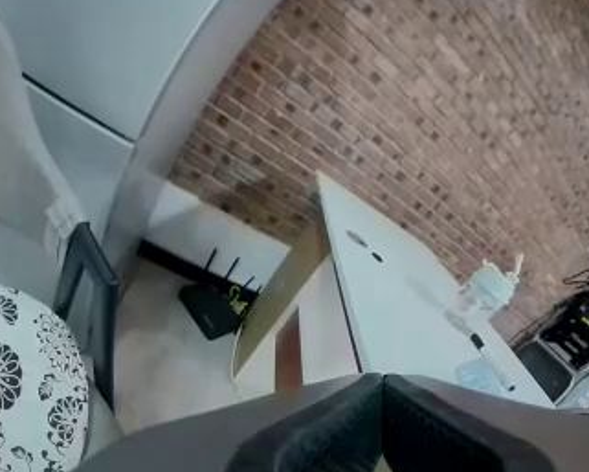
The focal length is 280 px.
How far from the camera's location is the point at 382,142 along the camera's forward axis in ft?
3.53

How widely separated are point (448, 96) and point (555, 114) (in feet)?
2.28

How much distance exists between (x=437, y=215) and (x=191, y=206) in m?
1.13

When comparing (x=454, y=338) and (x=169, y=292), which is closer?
(x=454, y=338)

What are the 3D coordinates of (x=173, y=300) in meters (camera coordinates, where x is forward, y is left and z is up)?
(1.163, 0.508, -0.259)

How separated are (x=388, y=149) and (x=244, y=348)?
37.84 inches

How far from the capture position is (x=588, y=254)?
1.45 m

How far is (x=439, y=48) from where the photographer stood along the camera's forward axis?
2.898 feet

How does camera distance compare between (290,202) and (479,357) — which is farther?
(290,202)

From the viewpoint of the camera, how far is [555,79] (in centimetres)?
88.1

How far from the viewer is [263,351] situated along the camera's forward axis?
88.3 cm

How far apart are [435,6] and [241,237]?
1.25 meters

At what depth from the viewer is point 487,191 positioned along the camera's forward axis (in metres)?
1.19

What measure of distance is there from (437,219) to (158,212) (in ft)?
4.18

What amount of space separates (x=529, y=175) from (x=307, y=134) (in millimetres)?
1211

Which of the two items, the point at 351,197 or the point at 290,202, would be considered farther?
the point at 290,202

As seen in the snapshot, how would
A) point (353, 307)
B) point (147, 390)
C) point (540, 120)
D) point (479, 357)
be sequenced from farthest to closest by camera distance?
point (540, 120), point (147, 390), point (479, 357), point (353, 307)

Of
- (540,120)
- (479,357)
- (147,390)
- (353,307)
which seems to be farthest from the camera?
(540,120)

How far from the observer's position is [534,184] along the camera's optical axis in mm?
1166

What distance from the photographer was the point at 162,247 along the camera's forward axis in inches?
48.66

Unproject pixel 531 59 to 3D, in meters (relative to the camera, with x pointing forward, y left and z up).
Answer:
(0.854, -1.034, 0.859)

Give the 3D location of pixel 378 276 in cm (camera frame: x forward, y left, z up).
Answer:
(48.6, -15.1, -7.4)

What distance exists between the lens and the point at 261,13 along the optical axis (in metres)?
0.71
